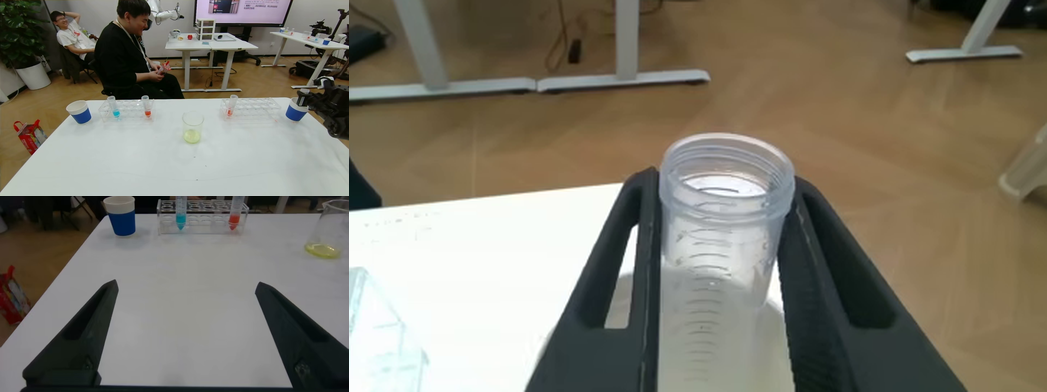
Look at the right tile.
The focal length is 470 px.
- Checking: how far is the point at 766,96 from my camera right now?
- The point at 766,96 sits about 165.9 centimeters away.
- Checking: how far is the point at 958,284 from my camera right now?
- The point at 958,284 sits about 116.8 centimeters away.
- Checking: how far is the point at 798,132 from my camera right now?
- The point at 798,132 sits about 152.5 centimeters away.
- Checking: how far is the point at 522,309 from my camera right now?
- The point at 522,309 sits about 22.3 centimeters away.
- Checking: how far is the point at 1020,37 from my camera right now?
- The point at 1020,37 sits about 221.4 centimeters away.
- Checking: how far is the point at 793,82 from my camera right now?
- The point at 793,82 sits about 173.1 centimeters away.
